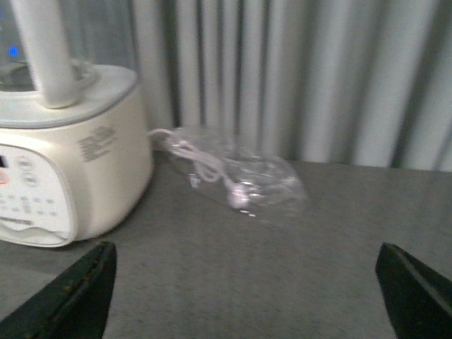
required lateral move for the white appliance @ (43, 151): left
distance from camera to the white appliance (inches): 13.6
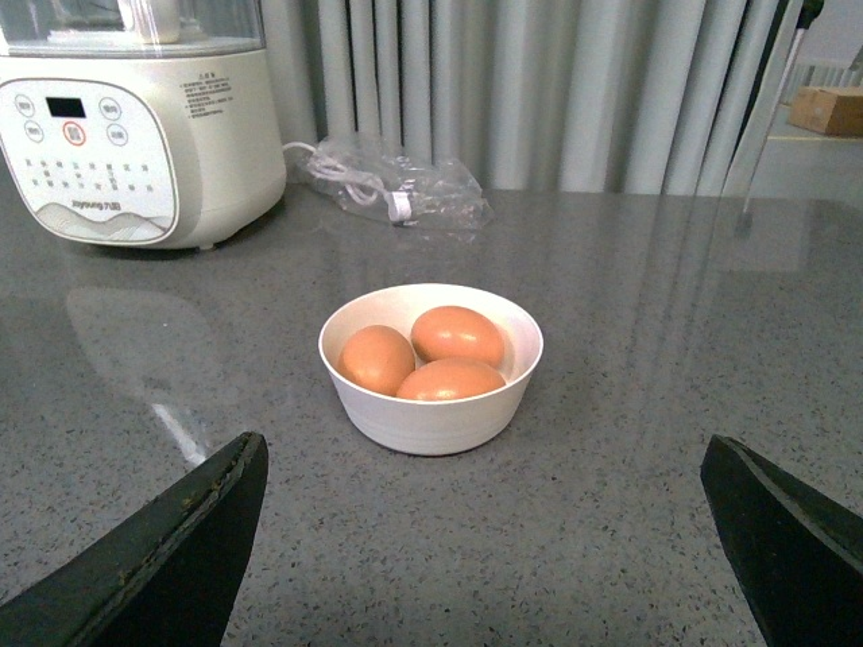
required lateral move for the white appliance: left
distance from camera to the white bowl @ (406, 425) (inches): 10.0
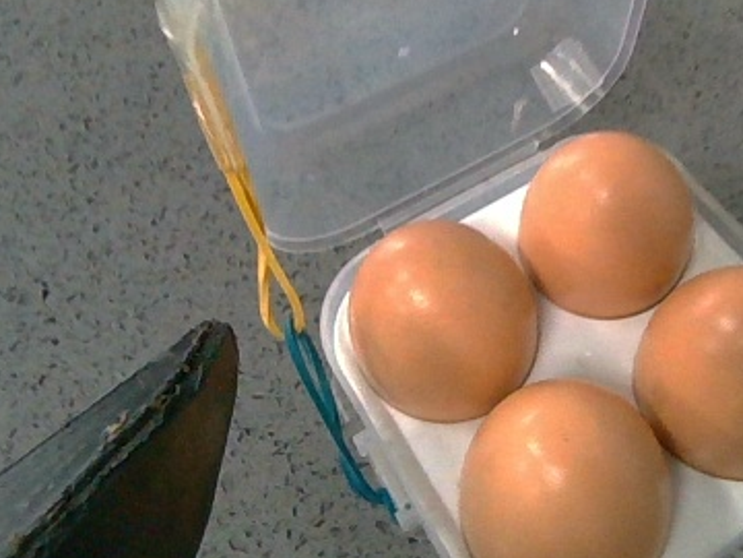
distance from camera to the egg @ (564, 507) (inches): 5.3
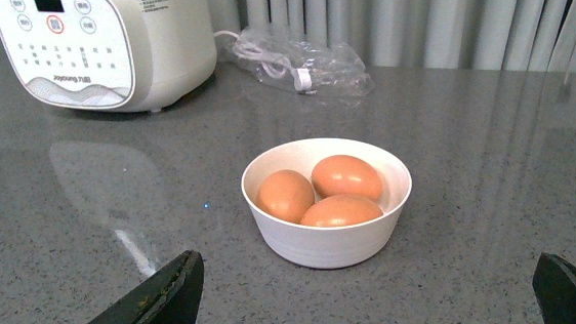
distance from camera to the egg @ (340, 173) (inches): 12.1
